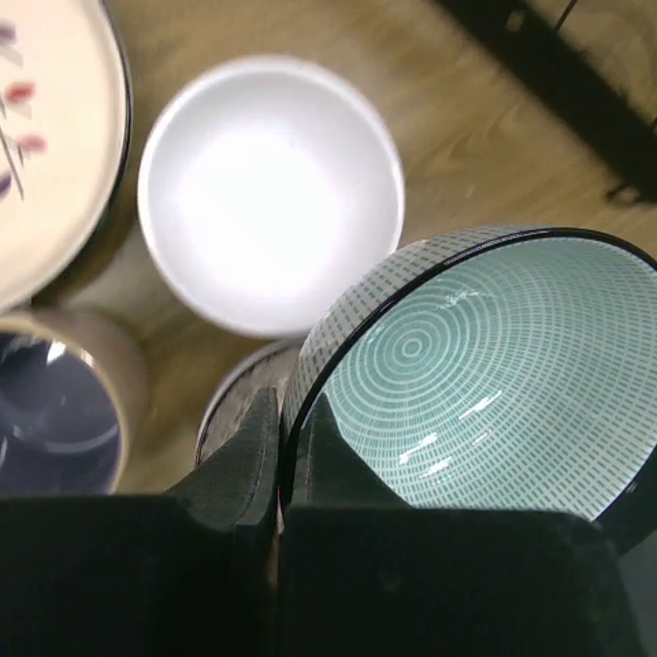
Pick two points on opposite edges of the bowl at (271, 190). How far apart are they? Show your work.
Actual size ≈ 11.7 cm
Edge pixels: (167, 282), (363, 99)
Apparent size = √((363 − 167)² + (282 − 99)²) = 268 px
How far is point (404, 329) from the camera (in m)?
0.168
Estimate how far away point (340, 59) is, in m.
0.311
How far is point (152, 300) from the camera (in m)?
0.300
